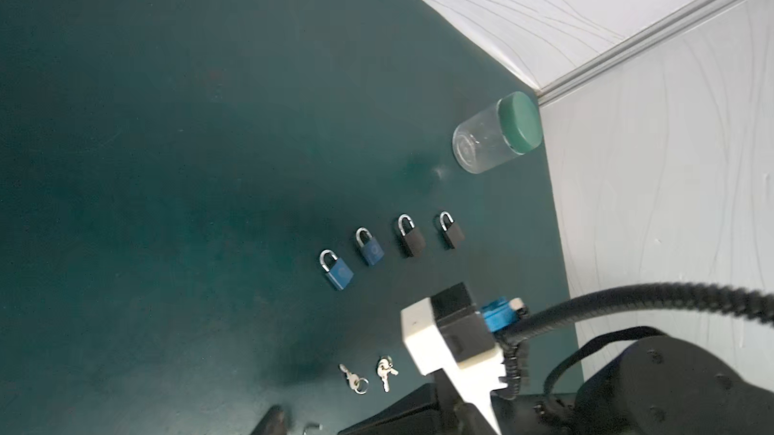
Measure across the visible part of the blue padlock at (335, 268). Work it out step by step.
True span ≈ 4.4 cm
Edge pixels: (322, 251), (347, 284)
Span in pixels = √((347 − 322)² + (284 − 251)²) = 41 px
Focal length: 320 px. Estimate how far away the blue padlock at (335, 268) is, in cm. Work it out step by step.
Distance = focal length × true span / span in pixels = 320 × 4.4 / 41 = 34.3 cm
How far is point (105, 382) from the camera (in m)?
0.227
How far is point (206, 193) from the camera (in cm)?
29.1
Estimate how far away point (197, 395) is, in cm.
25.8
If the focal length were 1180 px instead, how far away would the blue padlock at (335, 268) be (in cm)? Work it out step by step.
Distance = focal length × true span / span in pixels = 1180 × 4.4 / 41 = 126.6 cm
